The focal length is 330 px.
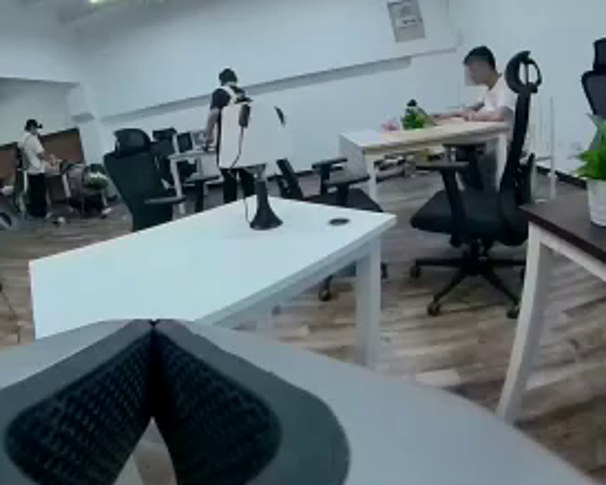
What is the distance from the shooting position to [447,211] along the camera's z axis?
1829 mm

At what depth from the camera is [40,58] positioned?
10.421 feet

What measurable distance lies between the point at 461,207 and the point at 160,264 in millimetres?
1403

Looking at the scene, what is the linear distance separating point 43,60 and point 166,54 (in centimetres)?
191.0

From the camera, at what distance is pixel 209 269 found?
0.795m

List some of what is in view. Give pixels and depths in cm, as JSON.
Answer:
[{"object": "lamp", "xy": [262, 193], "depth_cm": 101.4}, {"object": "table", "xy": [193, 255], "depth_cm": 87.8}]

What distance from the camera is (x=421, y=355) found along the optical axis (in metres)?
1.614

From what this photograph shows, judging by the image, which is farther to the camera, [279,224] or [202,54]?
[202,54]

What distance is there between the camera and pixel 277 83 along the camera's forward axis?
14.669 ft

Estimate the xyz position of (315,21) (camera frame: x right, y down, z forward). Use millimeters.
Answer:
(377, -2935, 4157)

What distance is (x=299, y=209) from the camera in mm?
1168

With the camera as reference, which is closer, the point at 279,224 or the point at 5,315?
the point at 279,224

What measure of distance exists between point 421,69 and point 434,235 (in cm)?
289.6

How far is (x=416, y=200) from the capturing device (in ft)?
11.743

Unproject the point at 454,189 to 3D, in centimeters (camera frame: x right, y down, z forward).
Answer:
(70.9, -21.7, 164.4)

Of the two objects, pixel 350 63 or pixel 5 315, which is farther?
pixel 350 63

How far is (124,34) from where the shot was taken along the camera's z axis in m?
3.978

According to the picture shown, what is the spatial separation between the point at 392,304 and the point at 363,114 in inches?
134.10
